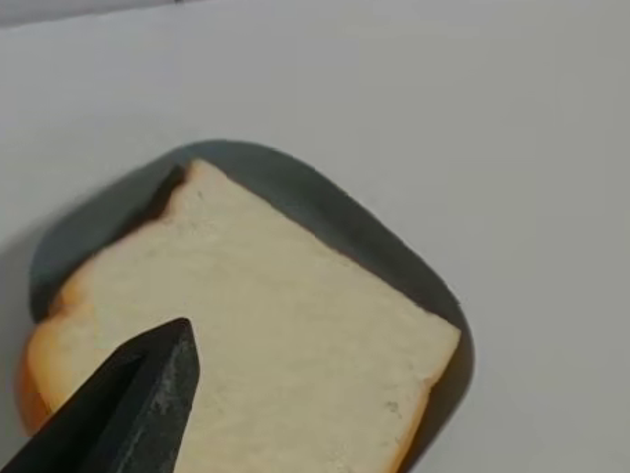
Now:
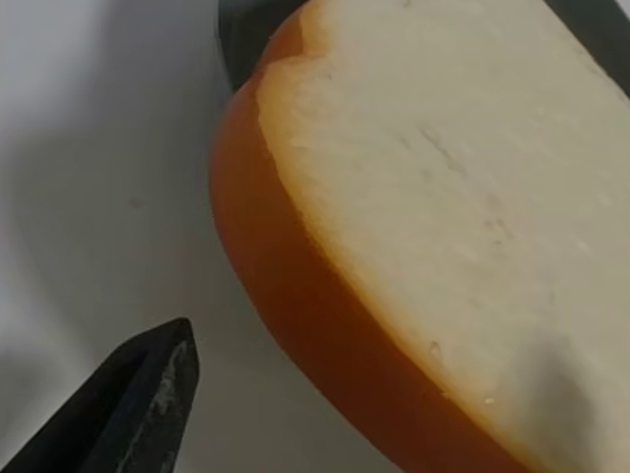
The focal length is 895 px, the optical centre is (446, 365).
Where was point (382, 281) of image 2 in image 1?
hidden
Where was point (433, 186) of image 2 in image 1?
hidden
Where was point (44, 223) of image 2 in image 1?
out of view
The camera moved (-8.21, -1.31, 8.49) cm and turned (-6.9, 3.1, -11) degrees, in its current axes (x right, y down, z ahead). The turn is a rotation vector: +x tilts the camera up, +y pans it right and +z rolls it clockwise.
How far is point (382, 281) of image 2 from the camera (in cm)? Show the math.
Match in image 1: hidden, so can't triangulate
Depth by eye ≈ 12.2 cm
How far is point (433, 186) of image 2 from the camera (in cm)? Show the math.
Match in image 1: hidden, so can't triangulate
Depth by eye ≈ 14.1 cm
